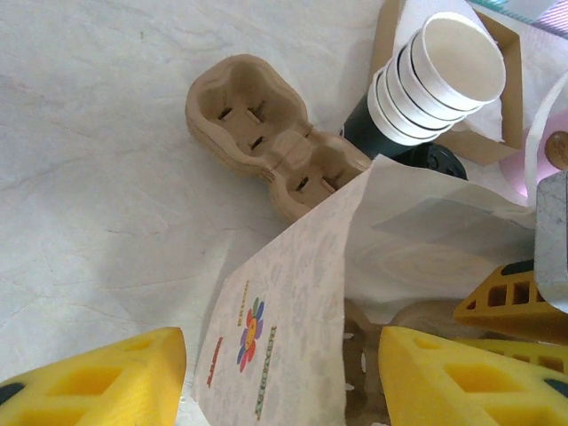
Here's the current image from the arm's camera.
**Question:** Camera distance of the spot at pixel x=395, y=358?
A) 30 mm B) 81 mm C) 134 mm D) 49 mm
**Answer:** B) 81 mm

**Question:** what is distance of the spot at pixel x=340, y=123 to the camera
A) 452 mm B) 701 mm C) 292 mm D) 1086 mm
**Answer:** A) 452 mm

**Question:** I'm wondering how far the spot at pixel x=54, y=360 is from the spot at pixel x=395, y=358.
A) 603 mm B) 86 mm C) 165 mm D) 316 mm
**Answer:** D) 316 mm

